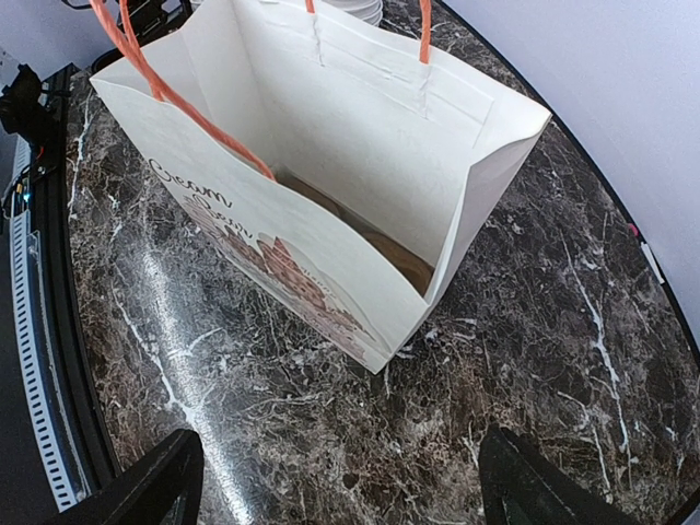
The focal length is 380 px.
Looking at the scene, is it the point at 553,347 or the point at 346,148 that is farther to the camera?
the point at 553,347

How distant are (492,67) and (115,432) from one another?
71.9 centimetres

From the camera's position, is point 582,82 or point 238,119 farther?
point 582,82

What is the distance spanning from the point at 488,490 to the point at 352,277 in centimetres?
9.9

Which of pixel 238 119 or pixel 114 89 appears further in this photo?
pixel 238 119

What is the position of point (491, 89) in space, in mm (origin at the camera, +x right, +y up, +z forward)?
(69, 79, 148)

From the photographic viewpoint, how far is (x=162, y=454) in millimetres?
75

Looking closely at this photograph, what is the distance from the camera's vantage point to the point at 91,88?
536mm

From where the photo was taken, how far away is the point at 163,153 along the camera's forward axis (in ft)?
0.65

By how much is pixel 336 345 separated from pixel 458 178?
216mm

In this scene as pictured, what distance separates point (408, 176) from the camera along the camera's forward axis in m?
0.26

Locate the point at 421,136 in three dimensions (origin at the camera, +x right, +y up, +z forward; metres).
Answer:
(0.049, 0.076, 0.212)

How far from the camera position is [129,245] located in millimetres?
421

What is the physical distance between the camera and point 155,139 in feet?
0.61

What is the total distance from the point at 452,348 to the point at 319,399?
14.3 cm

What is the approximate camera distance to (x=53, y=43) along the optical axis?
518mm

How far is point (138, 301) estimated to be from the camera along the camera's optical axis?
396 mm

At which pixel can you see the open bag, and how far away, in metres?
(327, 119), 0.260 metres
